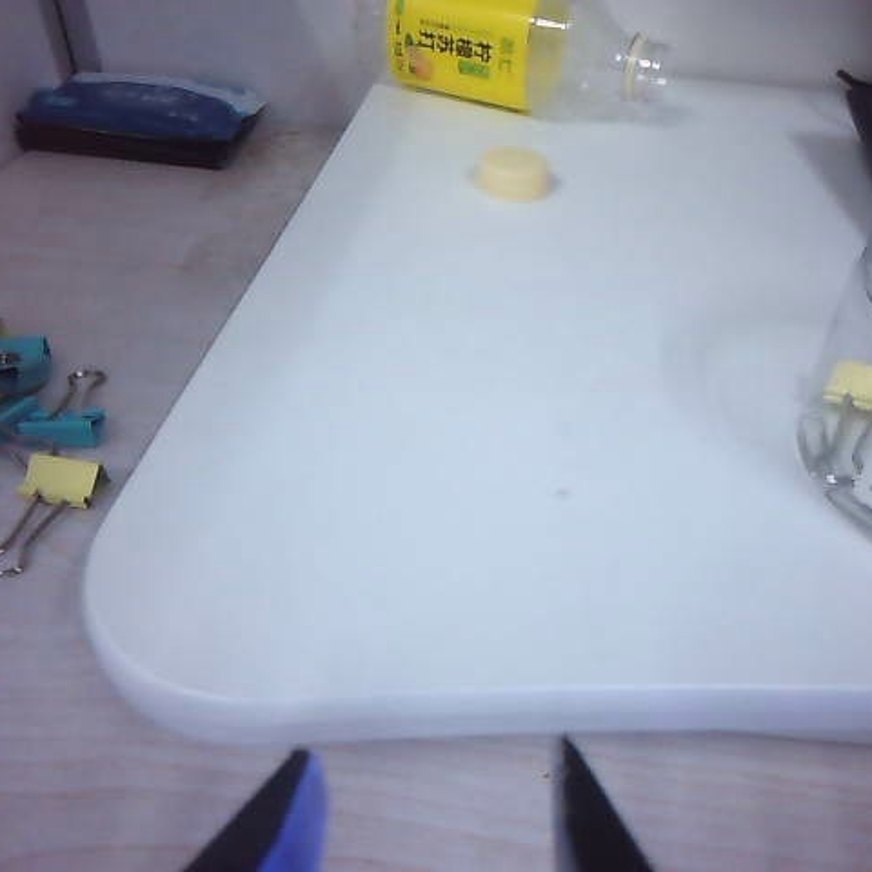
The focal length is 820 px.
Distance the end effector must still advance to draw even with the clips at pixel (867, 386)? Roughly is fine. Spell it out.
thirteen centimetres
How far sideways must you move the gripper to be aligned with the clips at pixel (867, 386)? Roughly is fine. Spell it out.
ten centimetres to the right
